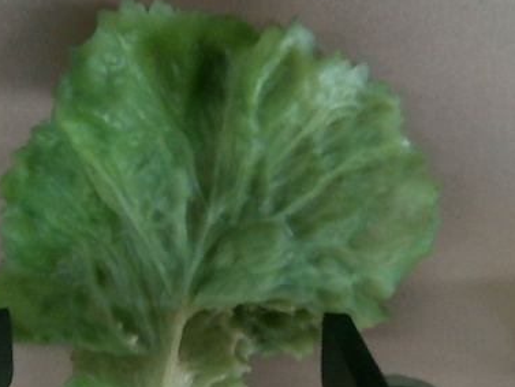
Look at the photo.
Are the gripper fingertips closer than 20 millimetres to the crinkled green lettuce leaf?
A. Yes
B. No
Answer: B.
